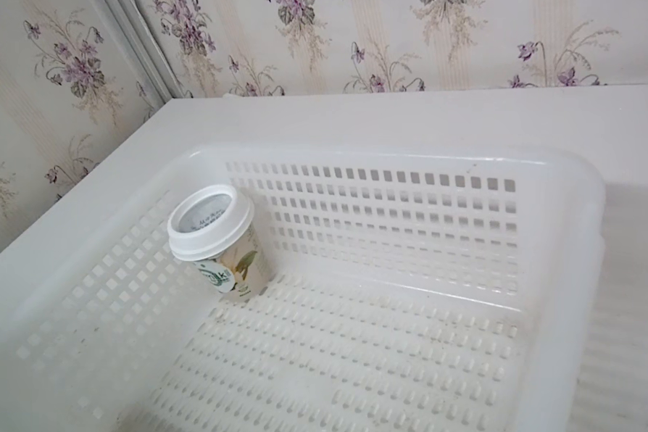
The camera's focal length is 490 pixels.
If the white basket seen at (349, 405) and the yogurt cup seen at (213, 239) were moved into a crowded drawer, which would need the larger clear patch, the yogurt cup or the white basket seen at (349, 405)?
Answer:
the white basket
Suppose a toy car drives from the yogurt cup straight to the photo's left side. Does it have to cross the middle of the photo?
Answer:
no
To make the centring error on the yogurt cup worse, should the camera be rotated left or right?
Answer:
right
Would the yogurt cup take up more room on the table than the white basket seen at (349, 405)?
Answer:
no
